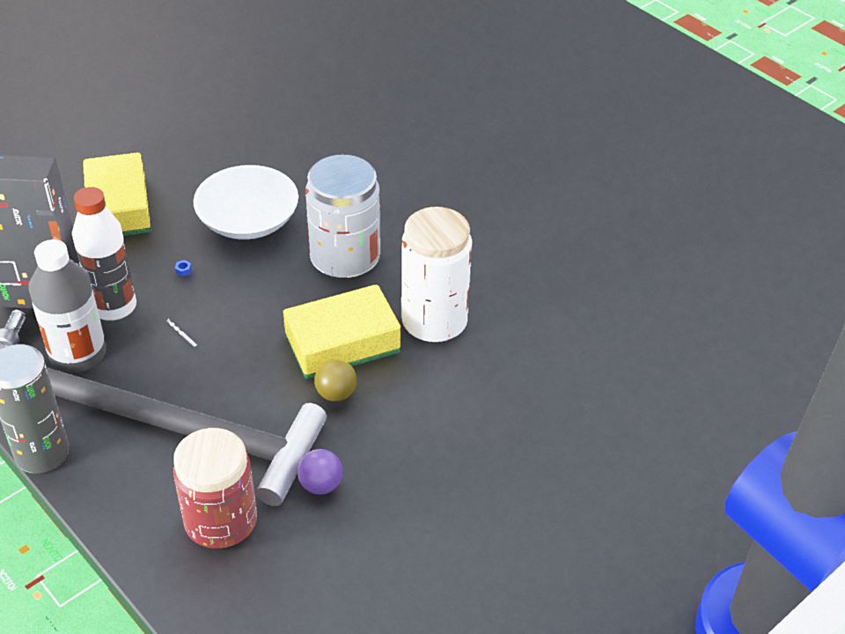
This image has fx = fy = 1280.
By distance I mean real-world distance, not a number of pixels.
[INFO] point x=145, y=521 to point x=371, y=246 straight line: 0.40 m
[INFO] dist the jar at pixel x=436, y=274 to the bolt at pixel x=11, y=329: 0.45 m
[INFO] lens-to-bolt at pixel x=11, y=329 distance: 1.35 m
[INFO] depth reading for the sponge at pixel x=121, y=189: 1.47 m
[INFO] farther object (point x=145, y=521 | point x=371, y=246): Point x=371, y=246
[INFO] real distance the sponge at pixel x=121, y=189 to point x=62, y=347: 0.25 m
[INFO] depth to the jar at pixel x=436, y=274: 1.29 m
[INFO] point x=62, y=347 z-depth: 1.30 m
